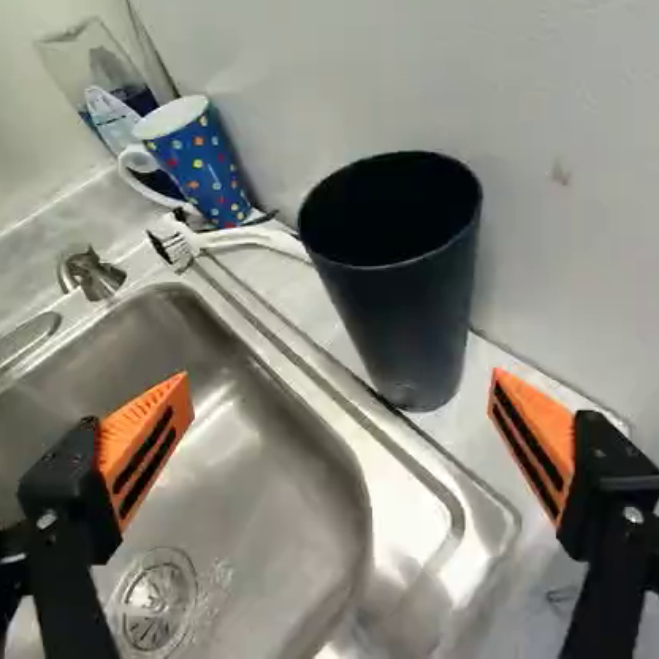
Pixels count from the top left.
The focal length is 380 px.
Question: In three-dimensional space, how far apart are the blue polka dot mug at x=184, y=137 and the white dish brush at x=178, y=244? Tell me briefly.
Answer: Estimated: 12.0 cm.

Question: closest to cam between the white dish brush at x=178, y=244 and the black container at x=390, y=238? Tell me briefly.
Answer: The black container, it seems.

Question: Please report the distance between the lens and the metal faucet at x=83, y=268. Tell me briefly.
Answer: Around 44.5 cm.

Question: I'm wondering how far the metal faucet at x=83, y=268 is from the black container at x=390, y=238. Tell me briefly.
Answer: 39.3 cm

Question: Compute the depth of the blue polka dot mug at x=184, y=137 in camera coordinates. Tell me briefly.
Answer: Its depth is about 39.6 cm.

